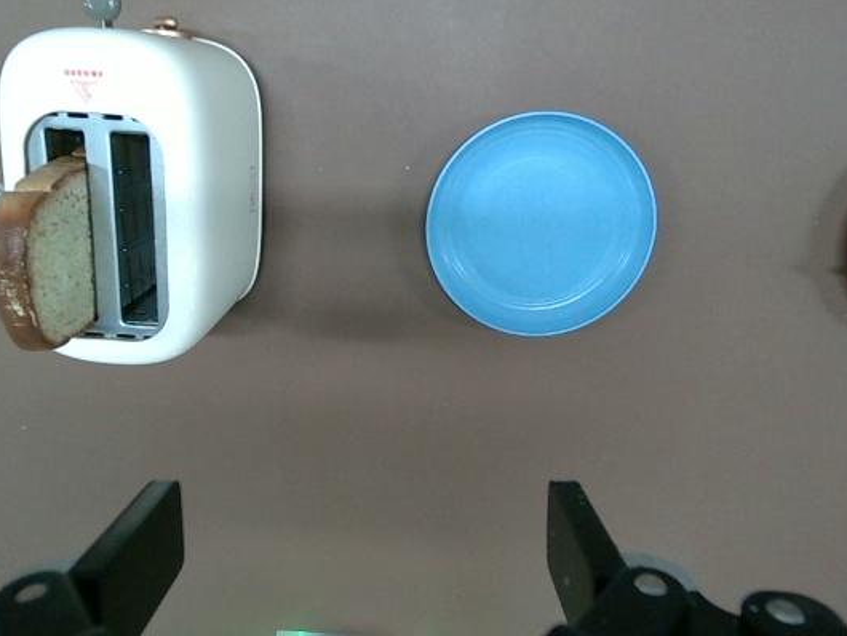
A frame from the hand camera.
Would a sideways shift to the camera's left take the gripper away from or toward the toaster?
toward
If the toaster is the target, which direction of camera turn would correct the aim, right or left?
left
